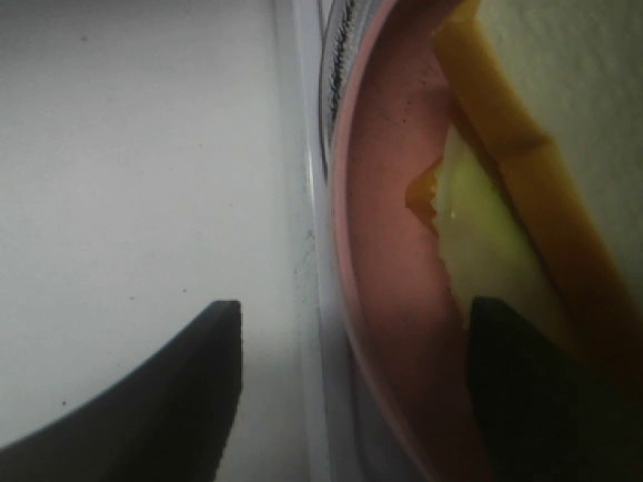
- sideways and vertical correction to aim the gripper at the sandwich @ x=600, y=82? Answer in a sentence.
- Move 0.060 metres right and 0.049 metres up.
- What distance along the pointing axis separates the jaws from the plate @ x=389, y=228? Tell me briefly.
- Roughly 0.043 metres ahead of the tips.
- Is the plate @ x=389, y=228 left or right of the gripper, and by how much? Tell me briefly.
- Should be 0.010 metres right.
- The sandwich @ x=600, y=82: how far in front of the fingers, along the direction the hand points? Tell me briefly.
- Still 0.035 metres.
